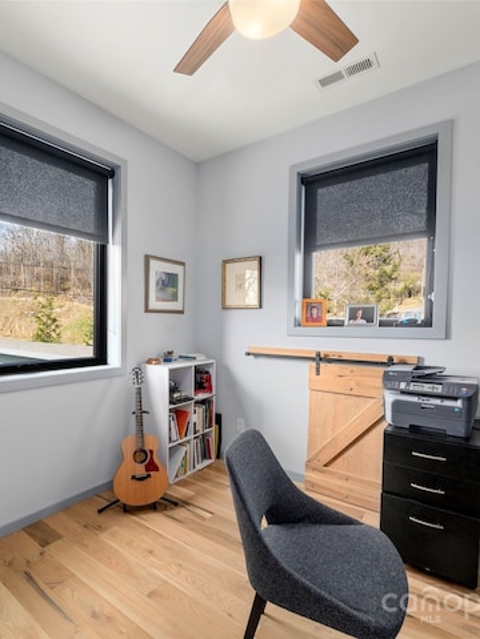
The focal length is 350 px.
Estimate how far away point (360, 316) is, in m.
2.549
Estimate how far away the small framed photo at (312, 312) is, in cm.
272.3
